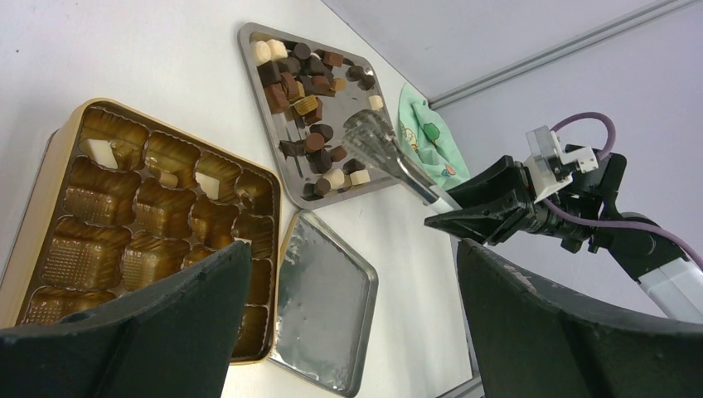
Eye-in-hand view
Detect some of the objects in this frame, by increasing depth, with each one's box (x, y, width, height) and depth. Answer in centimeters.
- white chocolate piece: [79, 138, 39, 31], 26.0 cm
- gold plastic chocolate tray: [0, 99, 281, 264], 27.1 cm
- white chocolate piece: [195, 172, 25, 28], 32.9 cm
- brown chocolate piece: [257, 61, 24, 26], 45.6 cm
- white chocolate piece: [251, 41, 21, 25], 46.2 cm
- brown chocolate piece: [264, 83, 26, 31], 46.3 cm
- white chocolate piece: [266, 39, 22, 22], 48.5 cm
- brown chocolate piece: [277, 57, 24, 18], 49.6 cm
- brown chocolate piece: [303, 133, 21, 20], 49.9 cm
- gray tray with chocolates: [238, 23, 159, 187], 51.7 cm
- white chocolate piece: [322, 168, 23, 22], 52.2 cm
- brown chocolate piece: [292, 43, 20, 18], 52.7 cm
- brown chocolate piece: [309, 124, 24, 19], 53.0 cm
- brown chocolate piece: [330, 146, 17, 16], 54.3 cm
- brown chocolate piece: [342, 158, 24, 16], 57.8 cm
- white chocolate piece: [350, 169, 21, 17], 57.9 cm
- brown chocolate piece: [322, 51, 22, 16], 59.7 cm
- white chocolate piece: [369, 95, 15, 16], 69.8 cm
- brown chocolate piece: [359, 75, 17, 15], 70.3 cm
- green cloth: [398, 84, 72, 107], 84.8 cm

